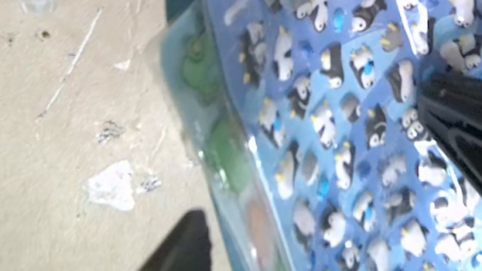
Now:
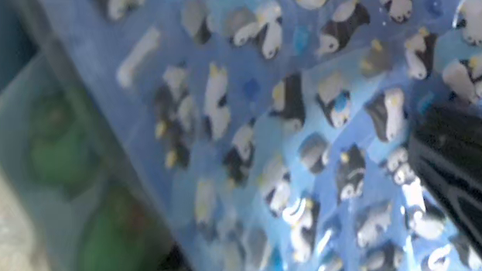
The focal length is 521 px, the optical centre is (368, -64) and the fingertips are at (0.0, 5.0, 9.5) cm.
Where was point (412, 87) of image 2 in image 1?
[418, 61]
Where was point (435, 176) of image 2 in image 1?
[438, 125]
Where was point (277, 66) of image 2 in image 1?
[324, 36]
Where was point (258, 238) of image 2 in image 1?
[310, 158]
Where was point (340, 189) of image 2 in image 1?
[369, 138]
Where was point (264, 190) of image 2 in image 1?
[317, 126]
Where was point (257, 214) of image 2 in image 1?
[310, 141]
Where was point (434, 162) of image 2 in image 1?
[437, 112]
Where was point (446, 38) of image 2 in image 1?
[442, 21]
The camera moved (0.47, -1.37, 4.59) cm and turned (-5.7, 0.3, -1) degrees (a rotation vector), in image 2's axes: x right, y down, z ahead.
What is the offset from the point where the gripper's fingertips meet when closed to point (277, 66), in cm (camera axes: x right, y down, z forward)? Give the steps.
Same point in image 1: (324, 36)
Lens distortion: small
With the camera's turn undone = (324, 36) rotated by (5.7, -0.3, 1) degrees = (321, -18)
Shift in y = -18 - 66 = -84 px
Pixels from centre = -18 - (-64) = 46 px
Depth = (focal length · move down - pixels from centre · move ahead) / shift = (521 · (-1.37) - 46 · 4.59) / (-84) = (-713.77 - 211.14) / (-84) = -924.91 / (-84) = 11.0 cm
Right of the camera = (x - centre x) · depth / focal length = (277 - 368) · 11.0 / 521 = -1.9 cm
Down from the camera = (y - centre y) · depth / focal length = (66 - (-64)) · 11.0 / 521 = 2.7 cm
Offset = (right, down, depth) - fingertips = (-1.9, 2.7, 11.0) - (0.0, 5.0, 9.5) = (-1.9, -2.3, 1.5) cm
Is that point where the fingertips would close? no
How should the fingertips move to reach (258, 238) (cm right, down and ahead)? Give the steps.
Same point in image 1: (310, 158)
Lens distortion: small
With the camera's turn undone = (310, 158) rotated by (5.7, -0.3, 1) degrees = (306, 98)
Shift in y = 98 - 238 = -140 px
Pixels from centre = 98 - (-64) = 162 px
Depth = (focal length · move down - pixels from centre · move ahead) / shift = (521 · (-1.37) - 162 · 4.59) / (-140) = (-713.77 - 743.58) / (-140) = -1457.35 / (-140) = 10.4 cm
Right of the camera ≈ -2.2 cm
Down from the camera ≈ 5.6 cm
Offset = (right, down, depth) - fingertips = (-2.2, 5.6, 10.4) - (0.0, 5.0, 9.5) = (-2.2, 0.6, 0.9) cm
Is that point where the fingertips would close? maybe
